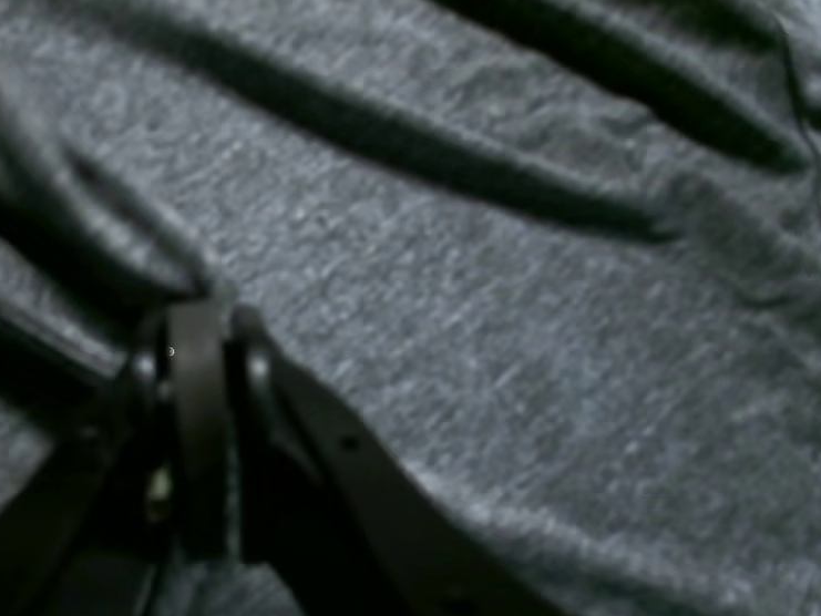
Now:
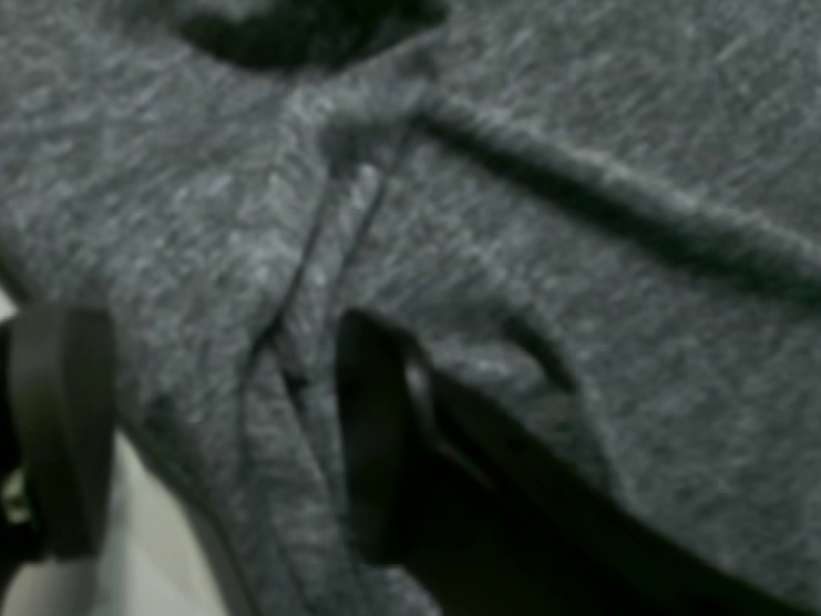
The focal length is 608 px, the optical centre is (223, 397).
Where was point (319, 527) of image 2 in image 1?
out of view
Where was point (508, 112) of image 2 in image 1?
hidden
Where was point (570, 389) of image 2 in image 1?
out of view
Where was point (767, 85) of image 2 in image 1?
[537, 406]
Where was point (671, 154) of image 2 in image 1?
[469, 463]
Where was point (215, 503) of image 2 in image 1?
out of view
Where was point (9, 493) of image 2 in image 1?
out of view
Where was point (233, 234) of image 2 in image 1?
hidden
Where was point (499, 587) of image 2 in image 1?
on the gripper
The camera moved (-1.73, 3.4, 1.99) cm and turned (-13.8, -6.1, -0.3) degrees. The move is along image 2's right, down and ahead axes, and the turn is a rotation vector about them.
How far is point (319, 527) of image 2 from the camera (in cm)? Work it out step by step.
In image 1: out of view, so can't triangulate
Depth ≈ 13.4 cm
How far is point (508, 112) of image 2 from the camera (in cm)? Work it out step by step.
In image 1: hidden, so can't triangulate
Depth ≈ 13.7 cm
